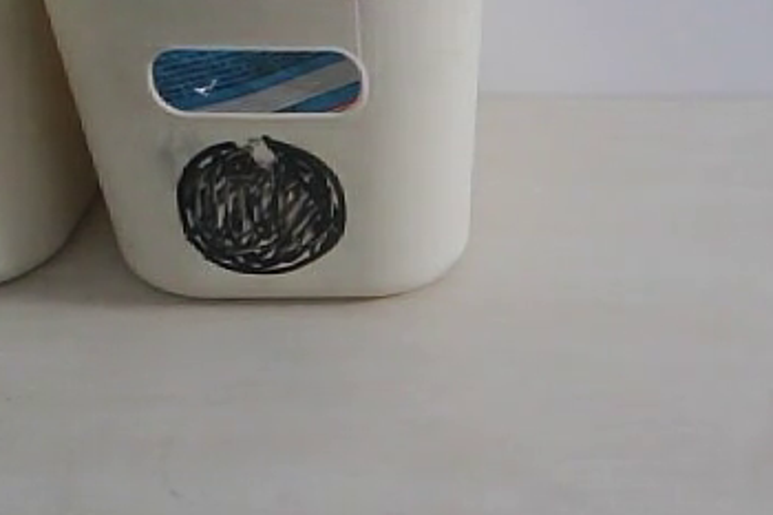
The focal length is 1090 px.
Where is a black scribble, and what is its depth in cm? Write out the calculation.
Pixel: (261, 202)
Edge pixels: (179, 217), (344, 196)
Span in the image = √((344 - 179)² + (217 - 196)²) = 166 px
Real span ≈ 6.8 cm
Distance from the camera = focal length × real span / span in the image = 1090 × 6.8 / 166 = 44.7 cm
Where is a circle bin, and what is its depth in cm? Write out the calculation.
Pixel: (374, 175)
Edge pixels: (69, 74), (478, 74)
Span in the image = 478 - 69 = 409 px
Real span ≈ 15.7 cm
Distance from the camera = focal length × real span / span in the image = 1090 × 15.7 / 409 = 41.8 cm
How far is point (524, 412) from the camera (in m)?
0.415
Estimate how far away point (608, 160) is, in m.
0.593
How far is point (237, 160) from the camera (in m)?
0.427
